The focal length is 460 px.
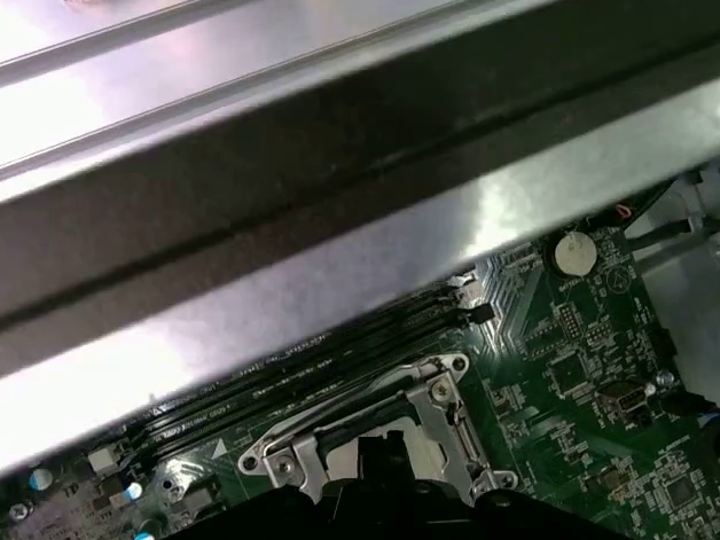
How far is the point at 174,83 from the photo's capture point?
0.199m

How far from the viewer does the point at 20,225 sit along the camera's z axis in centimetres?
3.2

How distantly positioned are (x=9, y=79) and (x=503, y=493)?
24.0 cm

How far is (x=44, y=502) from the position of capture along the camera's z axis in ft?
0.548

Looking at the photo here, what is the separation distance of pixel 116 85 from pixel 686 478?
0.312 meters

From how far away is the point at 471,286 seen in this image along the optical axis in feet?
0.578

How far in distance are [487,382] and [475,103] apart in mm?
175

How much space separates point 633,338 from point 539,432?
0.202 ft

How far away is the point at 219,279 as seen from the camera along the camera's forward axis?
0.035 m

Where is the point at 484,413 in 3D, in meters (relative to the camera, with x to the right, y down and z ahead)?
(0.053, 0.062, 0.194)

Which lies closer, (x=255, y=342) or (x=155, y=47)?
(x=255, y=342)

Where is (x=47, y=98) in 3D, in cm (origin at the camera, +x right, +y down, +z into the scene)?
(-13.3, -7.3, 19.2)

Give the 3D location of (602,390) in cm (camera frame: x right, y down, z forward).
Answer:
(10.8, 5.4, 20.1)

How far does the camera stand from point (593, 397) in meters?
0.202

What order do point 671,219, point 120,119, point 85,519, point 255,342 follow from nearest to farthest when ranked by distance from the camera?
point 255,342 → point 85,519 → point 120,119 → point 671,219

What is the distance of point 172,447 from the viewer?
174 millimetres

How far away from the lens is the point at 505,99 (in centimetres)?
3.8

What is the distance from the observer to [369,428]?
181 millimetres

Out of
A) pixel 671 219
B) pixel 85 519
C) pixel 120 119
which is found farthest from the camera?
pixel 671 219

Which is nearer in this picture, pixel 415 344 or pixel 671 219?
pixel 415 344

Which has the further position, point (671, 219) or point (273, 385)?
point (671, 219)

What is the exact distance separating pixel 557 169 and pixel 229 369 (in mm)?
33

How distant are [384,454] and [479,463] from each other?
0.246 ft
